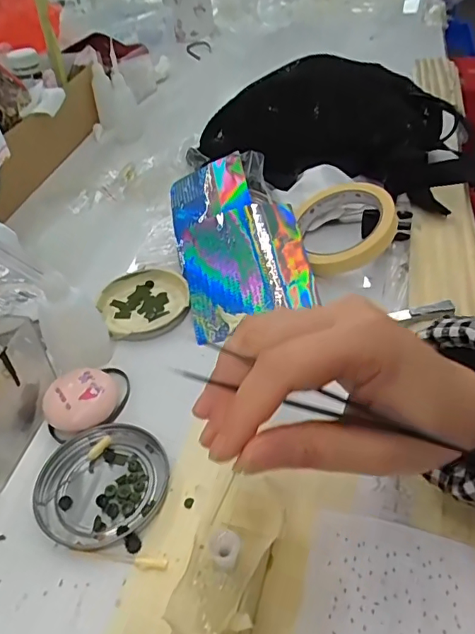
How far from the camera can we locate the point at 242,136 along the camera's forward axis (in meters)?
0.611

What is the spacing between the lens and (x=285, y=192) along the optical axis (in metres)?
0.511

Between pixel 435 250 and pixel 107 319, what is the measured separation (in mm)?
291

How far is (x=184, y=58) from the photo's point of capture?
1040 millimetres

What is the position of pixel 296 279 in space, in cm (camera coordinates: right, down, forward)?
(4.8, -3.1, 41.3)

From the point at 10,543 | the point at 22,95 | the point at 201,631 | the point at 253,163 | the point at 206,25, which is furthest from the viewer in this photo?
the point at 206,25

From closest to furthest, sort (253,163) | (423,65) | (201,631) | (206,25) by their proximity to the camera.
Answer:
1. (201,631)
2. (253,163)
3. (423,65)
4. (206,25)

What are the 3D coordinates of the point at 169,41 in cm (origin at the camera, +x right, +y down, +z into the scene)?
(-14.4, -58.1, 106.5)

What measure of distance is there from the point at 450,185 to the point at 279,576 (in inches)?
15.48

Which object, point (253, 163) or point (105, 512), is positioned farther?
point (253, 163)

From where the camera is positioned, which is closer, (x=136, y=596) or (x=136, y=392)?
(x=136, y=596)

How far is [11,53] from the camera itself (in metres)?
0.698

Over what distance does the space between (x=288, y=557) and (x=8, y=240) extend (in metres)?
0.307

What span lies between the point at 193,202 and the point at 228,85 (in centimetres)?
69.7

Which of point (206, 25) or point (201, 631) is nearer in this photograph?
point (201, 631)

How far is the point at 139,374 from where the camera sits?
14.65 inches

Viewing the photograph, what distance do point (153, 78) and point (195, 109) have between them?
317 mm

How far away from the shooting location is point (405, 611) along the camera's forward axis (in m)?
0.247

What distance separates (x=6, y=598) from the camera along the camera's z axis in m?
0.268

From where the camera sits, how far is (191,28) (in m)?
1.031

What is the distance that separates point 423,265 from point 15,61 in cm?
61.7

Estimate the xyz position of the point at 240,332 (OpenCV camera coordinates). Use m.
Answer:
(0.001, 0.007, 0.224)

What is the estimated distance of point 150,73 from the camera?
2.690ft
